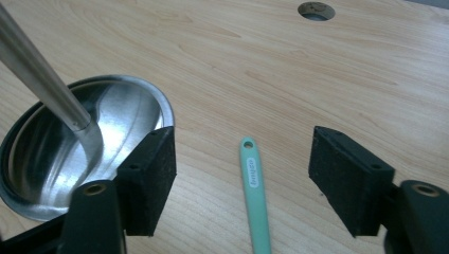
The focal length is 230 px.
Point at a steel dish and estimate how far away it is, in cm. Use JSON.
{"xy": [122, 106], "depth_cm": 21.9}
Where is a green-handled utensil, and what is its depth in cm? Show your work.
Pixel: (254, 195)
Edge pixels: (245, 196), (264, 194)
Span in the image = sqrt((264 - 245)^2 + (196 - 194)^2) = 19 px
Physical span: about 1.4 cm
Distance = focal length * physical span / span in the image = 230 * 1.4 / 19 = 16.9 cm
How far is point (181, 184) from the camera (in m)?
0.18
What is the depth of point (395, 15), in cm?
30.5
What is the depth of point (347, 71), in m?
0.24
